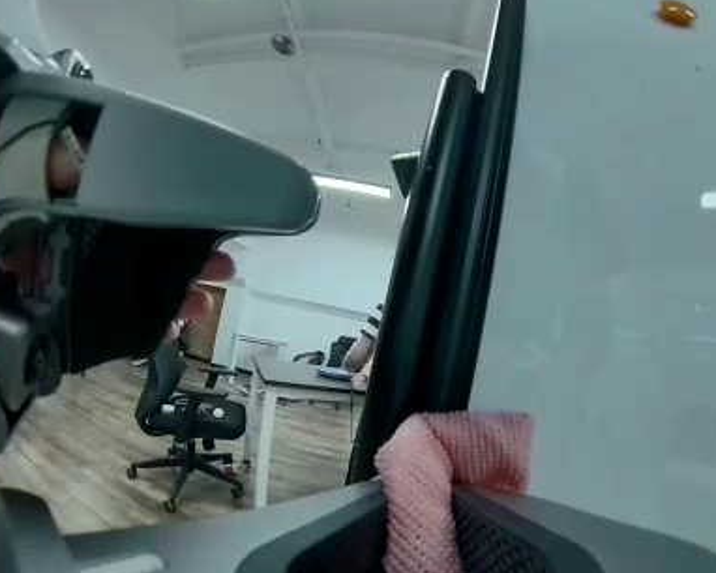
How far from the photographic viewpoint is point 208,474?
1.347 m

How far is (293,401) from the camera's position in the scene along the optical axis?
370.9cm

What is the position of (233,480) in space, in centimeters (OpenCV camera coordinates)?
(-75.2, 102.4, 134.9)

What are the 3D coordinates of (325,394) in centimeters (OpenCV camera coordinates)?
(-17.2, 51.0, 132.1)

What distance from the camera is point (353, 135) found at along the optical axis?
3517 mm

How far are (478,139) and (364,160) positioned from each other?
408.3cm

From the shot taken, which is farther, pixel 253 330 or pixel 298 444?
pixel 253 330

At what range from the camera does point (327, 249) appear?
15.724 ft

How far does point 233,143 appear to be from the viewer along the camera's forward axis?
0.279 ft

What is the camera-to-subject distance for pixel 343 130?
3.462 m

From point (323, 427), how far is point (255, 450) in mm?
1156

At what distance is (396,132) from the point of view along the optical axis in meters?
3.232

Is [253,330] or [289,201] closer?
[289,201]

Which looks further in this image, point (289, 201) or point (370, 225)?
point (370, 225)

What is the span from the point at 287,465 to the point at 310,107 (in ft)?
11.884

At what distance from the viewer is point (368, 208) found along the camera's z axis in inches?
184.42

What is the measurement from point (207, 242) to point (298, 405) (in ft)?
13.047
